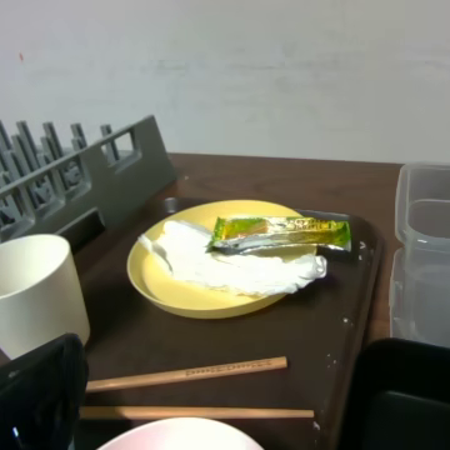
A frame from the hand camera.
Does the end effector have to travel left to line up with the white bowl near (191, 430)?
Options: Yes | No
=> Yes
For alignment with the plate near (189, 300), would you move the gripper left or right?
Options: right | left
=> left
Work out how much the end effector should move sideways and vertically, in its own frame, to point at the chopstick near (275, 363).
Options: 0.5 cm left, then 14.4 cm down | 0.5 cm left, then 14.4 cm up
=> 0.5 cm left, then 14.4 cm down
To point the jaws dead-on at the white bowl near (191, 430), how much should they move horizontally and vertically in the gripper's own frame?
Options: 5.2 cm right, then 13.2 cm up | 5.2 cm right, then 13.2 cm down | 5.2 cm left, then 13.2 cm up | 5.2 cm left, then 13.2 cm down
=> 5.2 cm left, then 13.2 cm down
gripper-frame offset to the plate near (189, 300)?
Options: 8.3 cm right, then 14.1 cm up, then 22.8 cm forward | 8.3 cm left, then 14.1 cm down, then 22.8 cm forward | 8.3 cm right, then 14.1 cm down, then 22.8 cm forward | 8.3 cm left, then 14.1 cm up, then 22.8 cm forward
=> 8.3 cm left, then 14.1 cm down, then 22.8 cm forward
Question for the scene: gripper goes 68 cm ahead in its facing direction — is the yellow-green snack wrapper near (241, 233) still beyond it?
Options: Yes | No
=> No
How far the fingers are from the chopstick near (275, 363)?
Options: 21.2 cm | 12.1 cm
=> 21.2 cm
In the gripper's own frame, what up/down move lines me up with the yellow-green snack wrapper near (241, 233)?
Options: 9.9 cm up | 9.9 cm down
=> 9.9 cm down
